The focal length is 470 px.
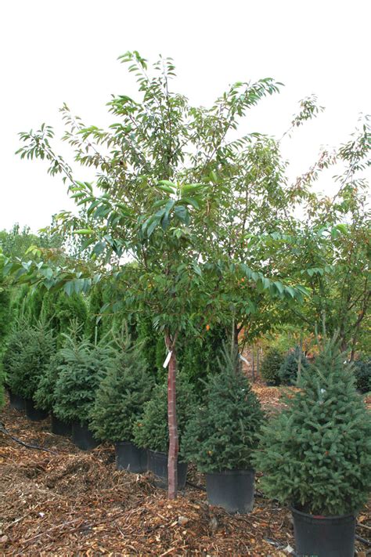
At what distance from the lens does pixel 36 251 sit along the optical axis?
10.7 ft

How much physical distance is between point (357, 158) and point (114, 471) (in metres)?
4.21

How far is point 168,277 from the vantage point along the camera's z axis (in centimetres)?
352

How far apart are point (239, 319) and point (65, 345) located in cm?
308

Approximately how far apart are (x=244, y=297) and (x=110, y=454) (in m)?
2.69

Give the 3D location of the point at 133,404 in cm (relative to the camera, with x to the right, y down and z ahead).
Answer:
(-57, 138, 518)

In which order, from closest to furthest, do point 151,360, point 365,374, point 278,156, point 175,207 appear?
point 175,207 → point 278,156 → point 151,360 → point 365,374

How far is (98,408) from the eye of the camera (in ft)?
17.4

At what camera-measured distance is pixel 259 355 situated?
14.5 metres

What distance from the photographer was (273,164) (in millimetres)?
5527

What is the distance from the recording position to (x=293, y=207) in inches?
220

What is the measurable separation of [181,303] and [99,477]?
7.04 ft

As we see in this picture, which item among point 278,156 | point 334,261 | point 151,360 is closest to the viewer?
point 334,261

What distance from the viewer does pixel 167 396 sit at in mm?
4801

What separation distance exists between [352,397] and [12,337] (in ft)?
21.4

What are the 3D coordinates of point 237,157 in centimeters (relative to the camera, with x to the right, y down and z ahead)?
(60, -140, 548)

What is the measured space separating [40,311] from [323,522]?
339 inches

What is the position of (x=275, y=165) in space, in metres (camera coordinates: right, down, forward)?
(1.05, -1.32, 5.54)

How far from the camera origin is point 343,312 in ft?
15.2

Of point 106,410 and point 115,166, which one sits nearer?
point 115,166

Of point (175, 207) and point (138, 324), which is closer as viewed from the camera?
point (175, 207)

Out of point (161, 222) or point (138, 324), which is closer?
point (161, 222)

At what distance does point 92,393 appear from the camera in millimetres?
5969
